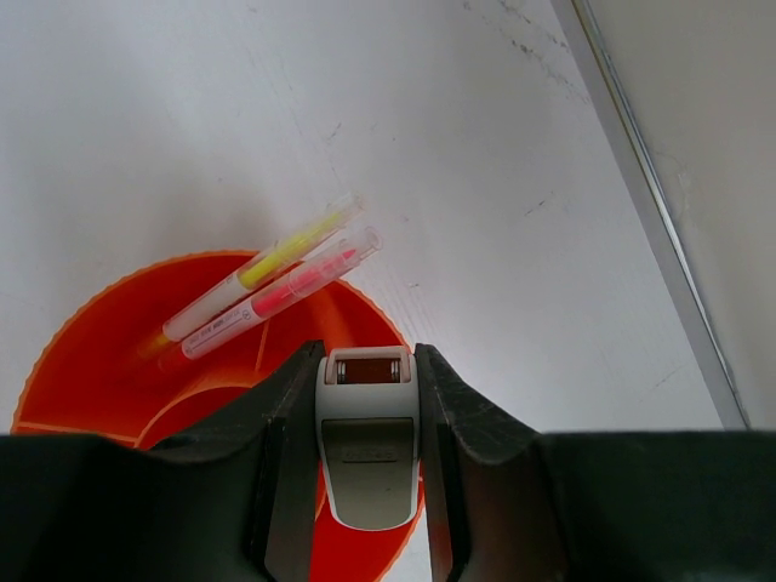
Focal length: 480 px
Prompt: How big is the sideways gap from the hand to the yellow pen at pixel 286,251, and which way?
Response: It comes to 2.9 cm left.

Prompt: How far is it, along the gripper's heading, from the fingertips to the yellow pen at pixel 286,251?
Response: Roughly 2.9 cm.

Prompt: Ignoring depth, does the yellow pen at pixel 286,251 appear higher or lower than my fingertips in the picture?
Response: The yellow pen at pixel 286,251 is higher in the picture.

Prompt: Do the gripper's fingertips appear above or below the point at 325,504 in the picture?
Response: The gripper's fingertips appear above the point at 325,504 in the picture.

